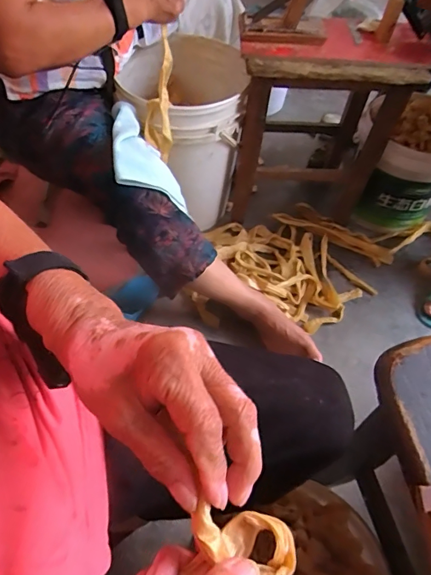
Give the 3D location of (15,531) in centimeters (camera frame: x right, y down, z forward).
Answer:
(-12.8, 15.4, 26.9)

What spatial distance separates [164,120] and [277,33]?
278mm

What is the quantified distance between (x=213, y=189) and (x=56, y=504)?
806 millimetres

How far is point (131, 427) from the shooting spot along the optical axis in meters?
0.22

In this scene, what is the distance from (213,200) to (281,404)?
0.71 m

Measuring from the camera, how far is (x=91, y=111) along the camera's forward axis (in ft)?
2.53

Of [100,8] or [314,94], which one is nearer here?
[100,8]

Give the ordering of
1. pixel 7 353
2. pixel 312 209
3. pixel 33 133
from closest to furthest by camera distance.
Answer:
pixel 7 353 → pixel 33 133 → pixel 312 209

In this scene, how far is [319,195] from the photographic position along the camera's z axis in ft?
3.91

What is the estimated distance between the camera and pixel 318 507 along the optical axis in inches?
22.76

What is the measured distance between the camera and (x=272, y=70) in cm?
78.5

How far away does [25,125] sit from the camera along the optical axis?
77.8cm

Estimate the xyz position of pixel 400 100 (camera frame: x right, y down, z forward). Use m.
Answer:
(0.359, -0.368, 0.852)

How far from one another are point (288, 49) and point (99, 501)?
819mm

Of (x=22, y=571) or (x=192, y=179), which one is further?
(x=192, y=179)

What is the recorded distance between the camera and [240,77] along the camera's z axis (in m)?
1.00

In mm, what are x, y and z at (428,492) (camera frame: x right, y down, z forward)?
(175, 169, 375)

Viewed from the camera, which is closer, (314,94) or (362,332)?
(362,332)

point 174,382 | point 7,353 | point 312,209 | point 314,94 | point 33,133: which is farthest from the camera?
point 314,94

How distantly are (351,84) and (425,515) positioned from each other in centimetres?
72.8

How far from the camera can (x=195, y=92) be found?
3.532 ft

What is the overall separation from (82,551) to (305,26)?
93.1 centimetres

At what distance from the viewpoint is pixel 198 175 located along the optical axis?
0.94 meters
